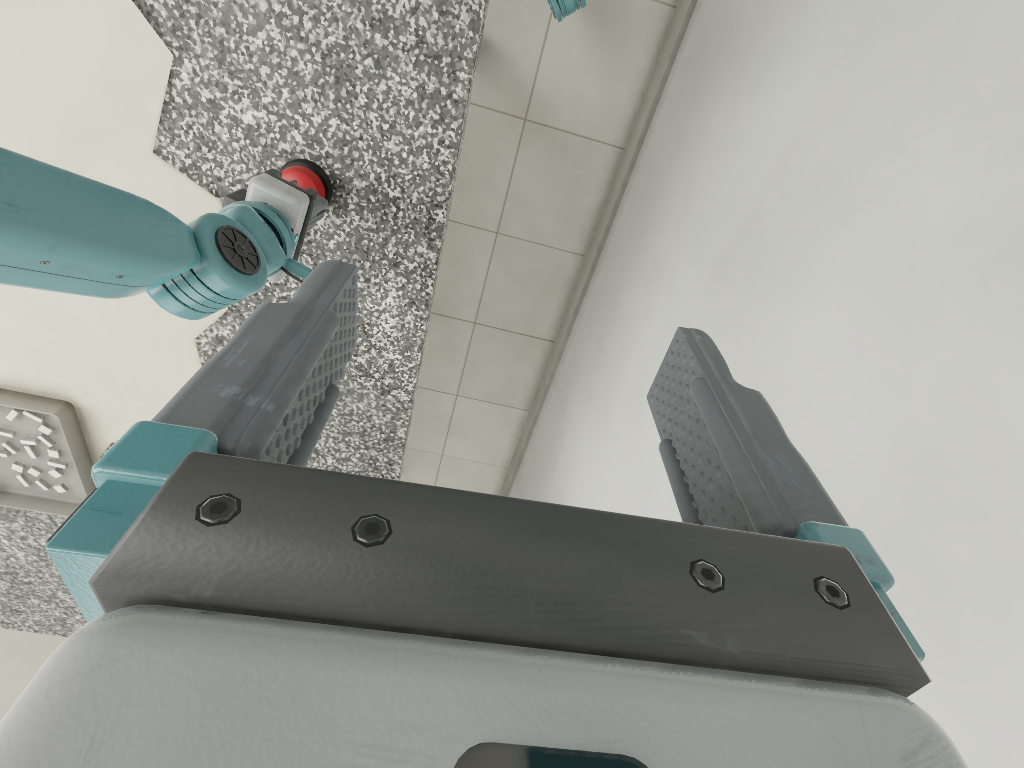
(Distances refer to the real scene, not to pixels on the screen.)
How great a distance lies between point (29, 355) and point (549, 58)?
1.181 meters

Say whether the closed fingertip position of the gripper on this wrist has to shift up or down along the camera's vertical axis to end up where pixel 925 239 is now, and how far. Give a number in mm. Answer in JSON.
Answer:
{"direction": "up", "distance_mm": 97}

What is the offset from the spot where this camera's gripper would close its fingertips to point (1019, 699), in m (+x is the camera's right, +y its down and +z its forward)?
(0.273, 0.185, 0.115)

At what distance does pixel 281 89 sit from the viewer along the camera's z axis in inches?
22.44

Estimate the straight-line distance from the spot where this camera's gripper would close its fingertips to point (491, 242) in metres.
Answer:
1.336

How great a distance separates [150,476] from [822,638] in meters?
0.091

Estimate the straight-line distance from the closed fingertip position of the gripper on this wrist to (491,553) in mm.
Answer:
99

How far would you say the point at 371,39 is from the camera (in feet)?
1.774

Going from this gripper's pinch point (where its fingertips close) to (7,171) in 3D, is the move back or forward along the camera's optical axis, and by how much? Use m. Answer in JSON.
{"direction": "forward", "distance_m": 0.105}

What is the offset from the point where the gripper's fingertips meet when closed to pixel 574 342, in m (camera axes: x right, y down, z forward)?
(0.177, -0.104, 1.260)

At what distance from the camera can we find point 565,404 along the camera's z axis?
136.0 cm

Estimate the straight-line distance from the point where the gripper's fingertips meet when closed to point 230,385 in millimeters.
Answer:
83

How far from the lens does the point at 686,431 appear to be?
13.3cm

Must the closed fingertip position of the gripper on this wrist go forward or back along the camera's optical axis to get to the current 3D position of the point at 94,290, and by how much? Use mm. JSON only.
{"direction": "forward", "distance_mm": 169}

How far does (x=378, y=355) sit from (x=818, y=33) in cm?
70.6

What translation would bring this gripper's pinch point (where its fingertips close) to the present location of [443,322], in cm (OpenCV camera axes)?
(-22.0, -18.2, 143.1)

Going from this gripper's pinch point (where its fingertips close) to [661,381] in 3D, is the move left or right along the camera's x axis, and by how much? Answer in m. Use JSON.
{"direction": "right", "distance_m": 0.046}

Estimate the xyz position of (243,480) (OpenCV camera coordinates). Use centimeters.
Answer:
(-3.4, 1.2, 6.2)

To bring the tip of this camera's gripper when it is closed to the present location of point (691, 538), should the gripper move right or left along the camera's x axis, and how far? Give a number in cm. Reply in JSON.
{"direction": "right", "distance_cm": 2.4}

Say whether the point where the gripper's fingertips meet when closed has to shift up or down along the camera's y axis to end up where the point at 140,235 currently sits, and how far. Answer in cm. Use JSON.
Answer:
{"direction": "up", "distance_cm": 8.1}
